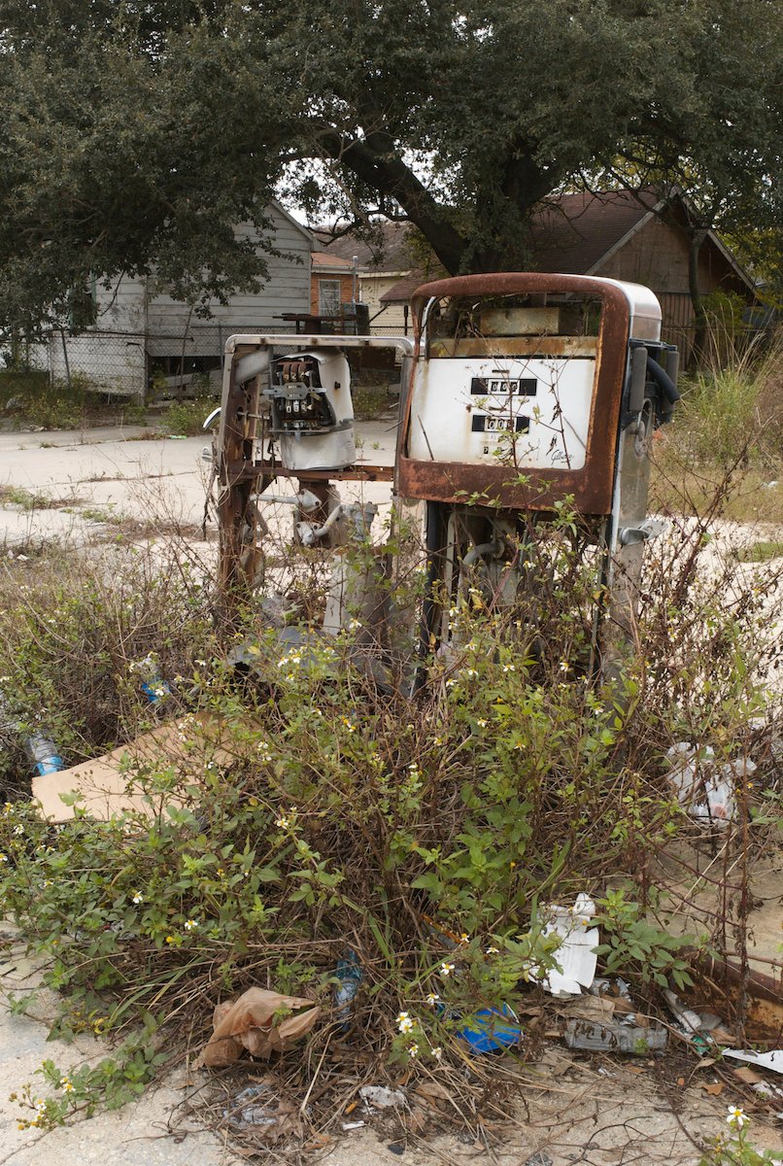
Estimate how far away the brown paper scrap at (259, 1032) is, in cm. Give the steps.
Opposite edges: (198, 1063), (320, 1009)
True span ≈ 32.7 cm
Span in pixels = √((320 - 198)² + (1063 - 1009)²) = 133 px
Focal length ≈ 1090 px
Distance = focal length · true span / span in pixels = 1090 · 32.7 / 133 = 268.0 cm
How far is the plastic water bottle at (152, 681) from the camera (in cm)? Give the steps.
Opposite edges: (140, 659), (162, 699)
True span ≈ 16.4 cm
Span in pixels = √((162 - 140)² + (699 - 659)²) = 46 px
Distance = focal length · true span / span in pixels = 1090 · 16.4 / 46 = 388.6 cm
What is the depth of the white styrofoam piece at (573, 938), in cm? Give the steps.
Opposite edges: (579, 894), (575, 995)
True span ≈ 26.0 cm
Span in pixels = √((579 - 575)² + (995 - 894)²) = 101 px
Distance = focal length · true span / span in pixels = 1090 · 26.0 / 101 = 280.6 cm
